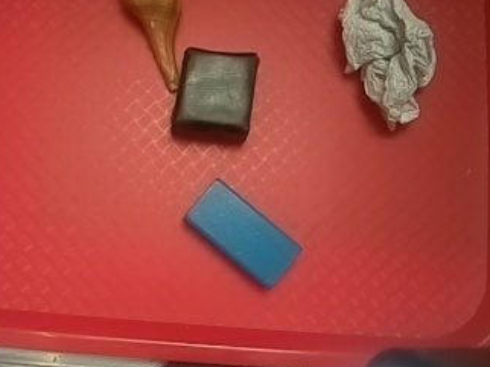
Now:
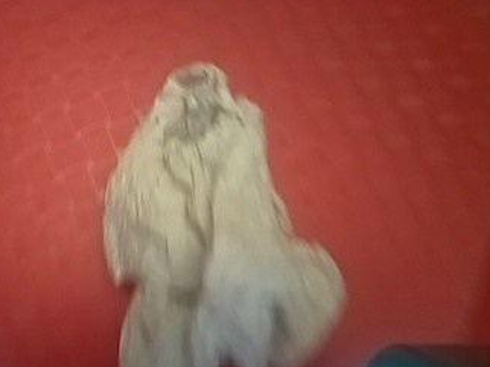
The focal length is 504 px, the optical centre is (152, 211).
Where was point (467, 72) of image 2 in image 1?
out of view
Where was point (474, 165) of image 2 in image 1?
out of view
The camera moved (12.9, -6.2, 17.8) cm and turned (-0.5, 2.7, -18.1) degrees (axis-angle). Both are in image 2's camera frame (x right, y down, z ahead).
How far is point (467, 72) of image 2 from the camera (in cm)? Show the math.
Match in image 1: out of view, so can't triangulate
Depth ≈ 13.2 cm
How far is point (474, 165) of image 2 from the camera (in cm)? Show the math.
Match in image 1: out of view, so can't triangulate
Depth ≈ 12.9 cm
